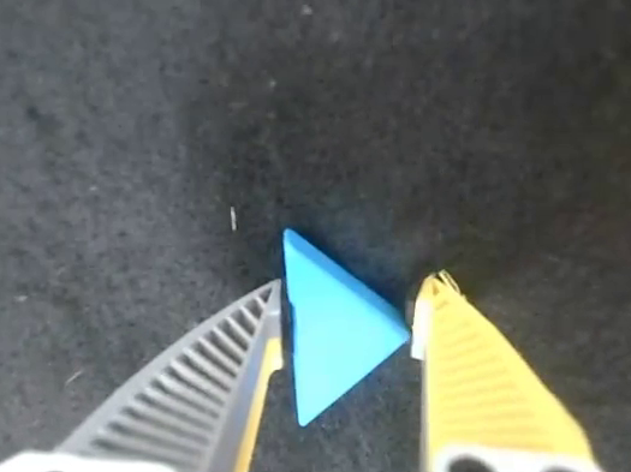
**How far from pixel x=589, y=205 is the small blue triangle seen at x=334, y=323 (cm)?**
around 5.4 cm

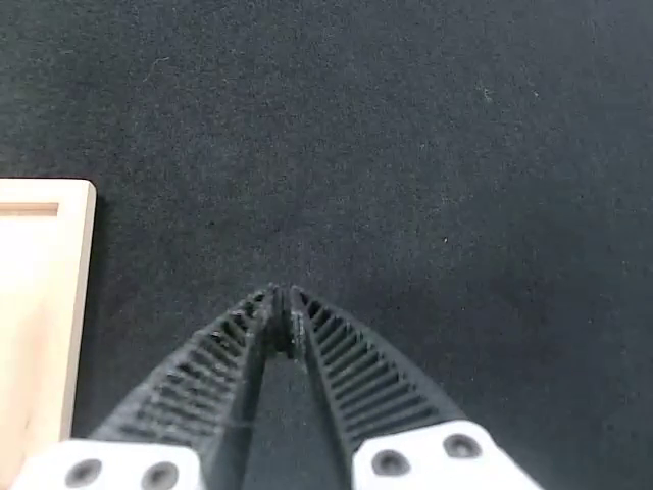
**How far from pixel x=473, y=49 is the tray seen at x=36, y=305 (cm)?**
around 23.0 cm

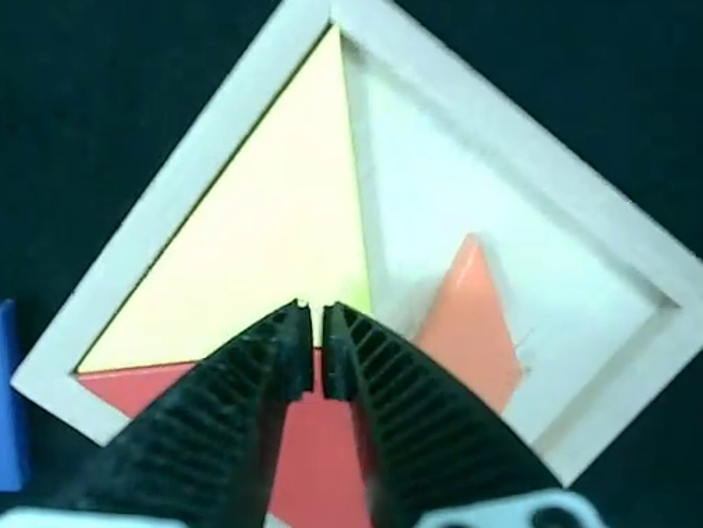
**How far from the yellow triangle seen at x=266, y=248 is the red triangle seen at x=322, y=463 (cm)?**
around 5.5 cm

